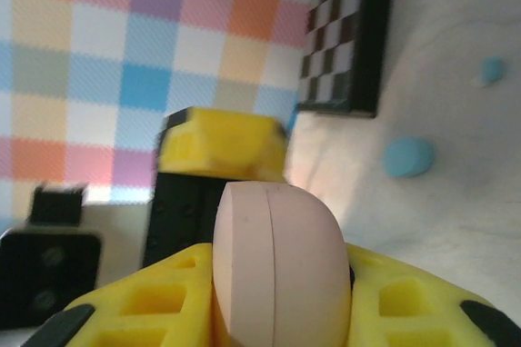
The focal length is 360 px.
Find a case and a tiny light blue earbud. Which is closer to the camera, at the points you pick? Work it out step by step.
Case: pixel (279, 261), depth ≈ 6.4 cm
Tiny light blue earbud: pixel (490, 71), depth ≈ 31.0 cm
Depths: 6.4 < 31.0
Closer: case
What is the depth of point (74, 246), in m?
0.159
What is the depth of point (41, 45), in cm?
60.2
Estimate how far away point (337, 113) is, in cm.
49.6
